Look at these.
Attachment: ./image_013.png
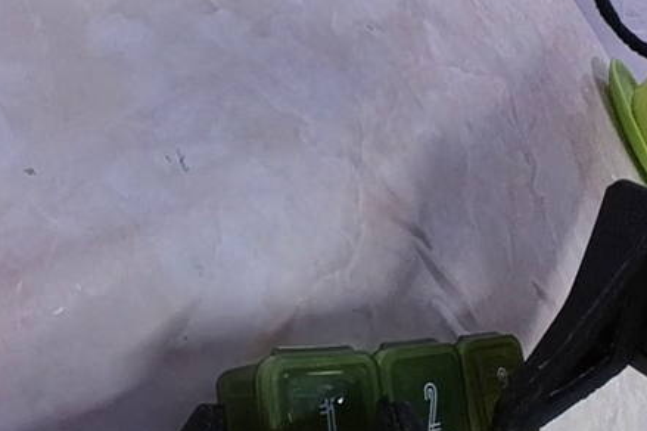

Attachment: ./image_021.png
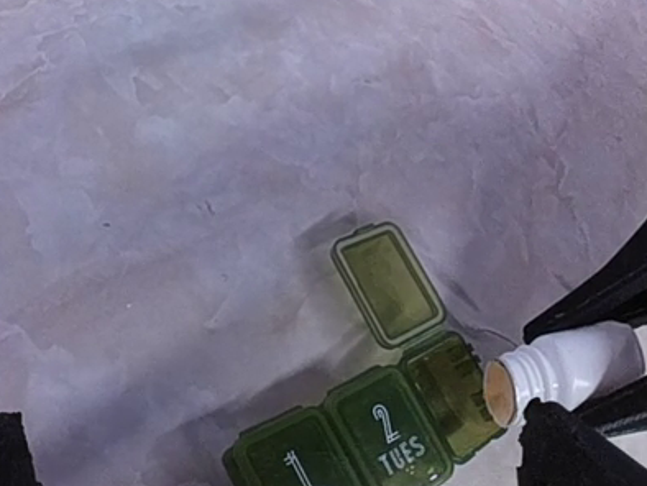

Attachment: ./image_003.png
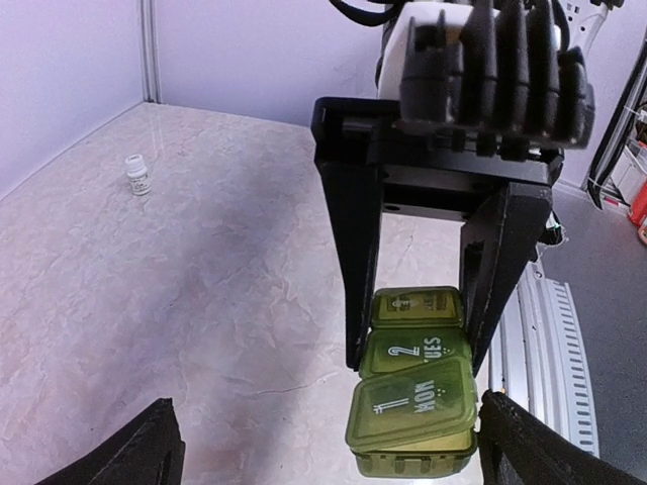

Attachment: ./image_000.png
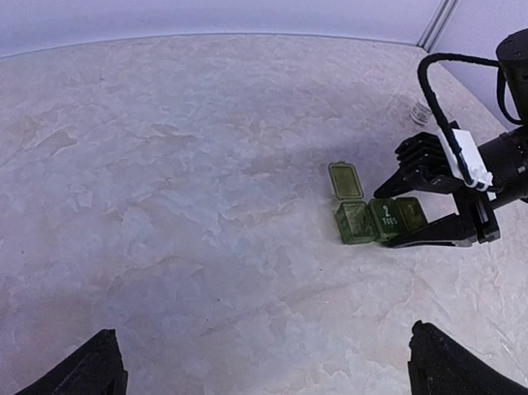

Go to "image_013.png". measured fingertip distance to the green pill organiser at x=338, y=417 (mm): 8
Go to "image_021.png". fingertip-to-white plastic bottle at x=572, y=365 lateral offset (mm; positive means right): 86
